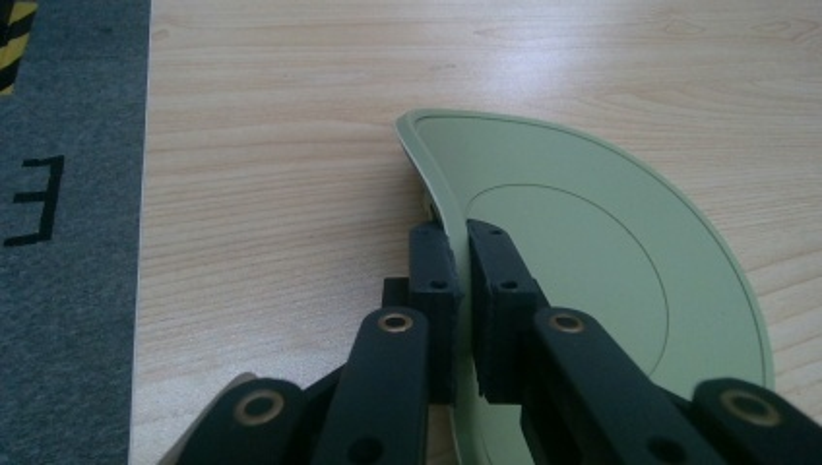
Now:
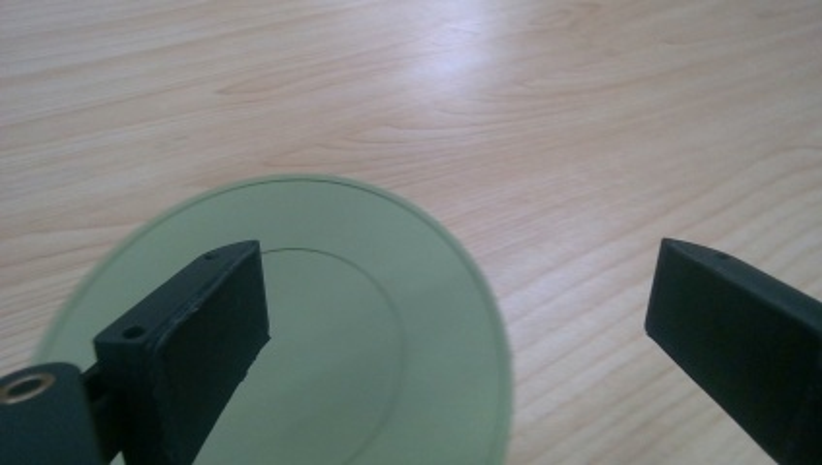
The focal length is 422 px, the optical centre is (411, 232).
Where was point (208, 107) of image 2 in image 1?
[469, 44]
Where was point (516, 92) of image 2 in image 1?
[748, 88]
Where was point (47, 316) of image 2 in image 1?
[358, 192]
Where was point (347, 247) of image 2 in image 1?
[619, 190]
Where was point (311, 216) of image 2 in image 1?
[579, 157]
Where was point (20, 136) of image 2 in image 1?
[312, 36]
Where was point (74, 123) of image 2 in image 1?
[355, 33]
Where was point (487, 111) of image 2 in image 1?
[722, 100]
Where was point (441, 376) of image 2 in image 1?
[721, 321]
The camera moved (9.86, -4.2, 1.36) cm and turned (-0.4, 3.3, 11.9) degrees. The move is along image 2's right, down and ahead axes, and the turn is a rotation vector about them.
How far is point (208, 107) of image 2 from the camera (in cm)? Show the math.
In image 1: (469, 44)
Lens distortion: small
Without the rotation = (469, 44) rotated by (0.4, -3.3, -11.9) degrees = (405, 36)
Parallax in x = 405 − 208 = 197 px
Pixels from centre = 405 − 411 = -6 px
Depth = (focal length × move right − pixels from centre × move ahead) ÷ parallax = (422 × 9.86 − (-6) × 1.36) ÷ 197 = (4160.92 − (-8.16)) ÷ 197 = 4169.08 ÷ 197 = 21.2 cm
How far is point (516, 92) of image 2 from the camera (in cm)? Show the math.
In image 1: (748, 88)
Lens distortion: small
Without the rotation = (748, 88) rotated by (0.4, -3.3, -11.9) degrees = (676, 29)
Parallax in x = 676 − 516 = 160 px
Pixels from centre = 676 − 411 = 265 px
Depth = (focal length × move right − pixels from centre × move ahead) ÷ parallax = (422 × 9.86 − 265 × 1.36) ÷ 160 = (4160.92 − 360.4) ÷ 160 = 3800.52 ÷ 160 = 23.8 cm
